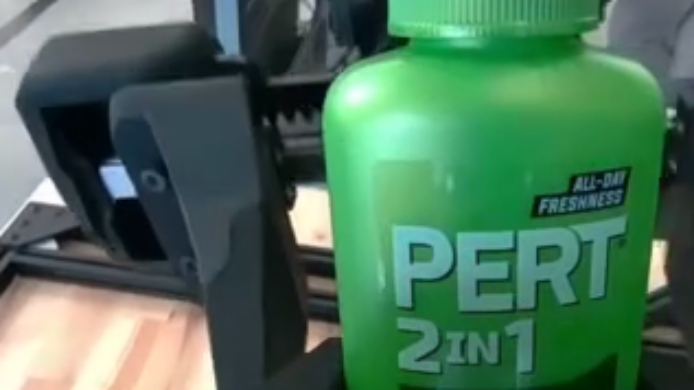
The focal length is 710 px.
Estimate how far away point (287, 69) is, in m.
2.314
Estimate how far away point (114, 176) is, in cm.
16.4
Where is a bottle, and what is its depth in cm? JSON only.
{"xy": [493, 125], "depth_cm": 6.8}
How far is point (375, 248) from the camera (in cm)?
7.6
